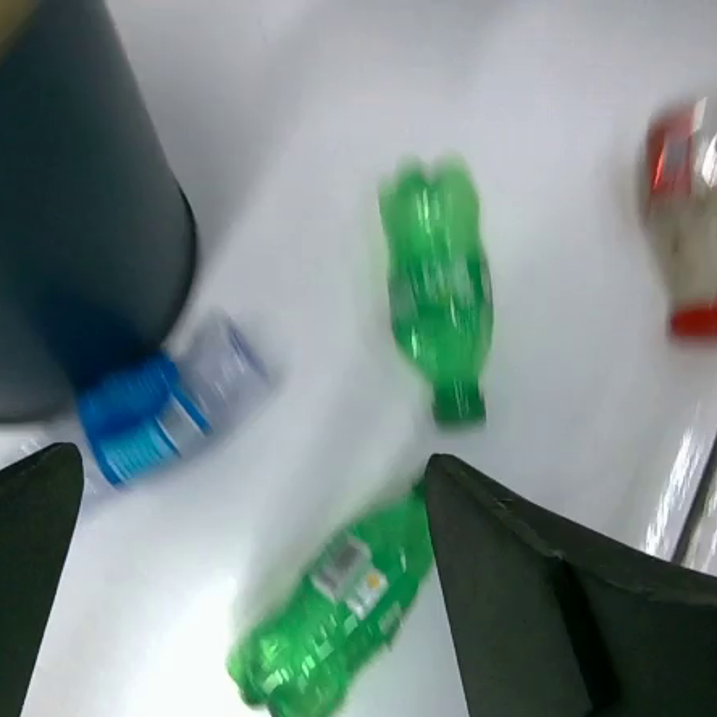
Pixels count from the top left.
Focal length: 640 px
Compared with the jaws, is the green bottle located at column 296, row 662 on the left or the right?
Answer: Right.
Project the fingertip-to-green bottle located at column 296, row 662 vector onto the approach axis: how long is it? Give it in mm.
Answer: ~12 mm.
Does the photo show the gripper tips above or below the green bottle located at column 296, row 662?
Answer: Above.
